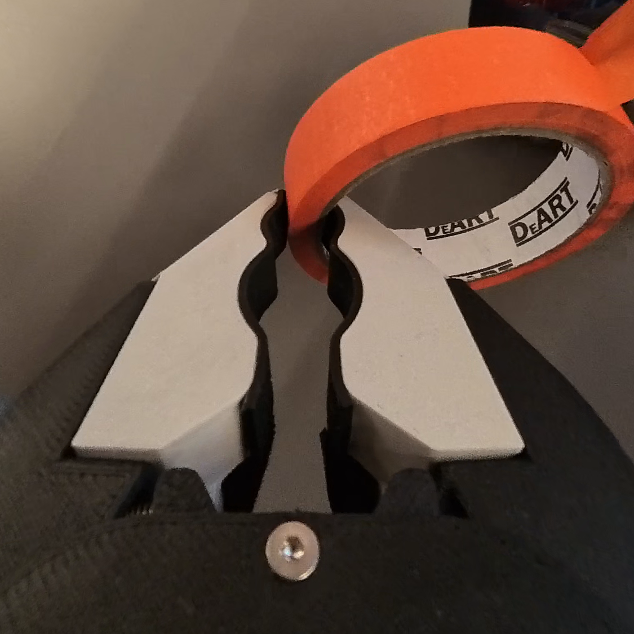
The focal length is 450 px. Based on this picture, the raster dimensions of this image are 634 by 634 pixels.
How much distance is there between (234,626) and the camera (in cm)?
5.1

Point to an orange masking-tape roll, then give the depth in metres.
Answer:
(439,92), 0.090 metres

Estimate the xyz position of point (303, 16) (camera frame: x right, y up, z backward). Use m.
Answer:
(-0.009, 0.193, -0.255)

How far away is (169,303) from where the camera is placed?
0.09 m

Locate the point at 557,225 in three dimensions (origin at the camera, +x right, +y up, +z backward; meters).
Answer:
(0.079, 0.033, -0.149)

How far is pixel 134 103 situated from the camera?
280mm

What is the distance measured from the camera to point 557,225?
5.88 inches

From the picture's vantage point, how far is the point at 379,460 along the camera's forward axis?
7.6cm

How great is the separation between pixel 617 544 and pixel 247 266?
0.243ft

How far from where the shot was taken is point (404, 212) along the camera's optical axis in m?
0.24

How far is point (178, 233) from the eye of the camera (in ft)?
0.89

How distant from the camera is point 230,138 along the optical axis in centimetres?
26.4
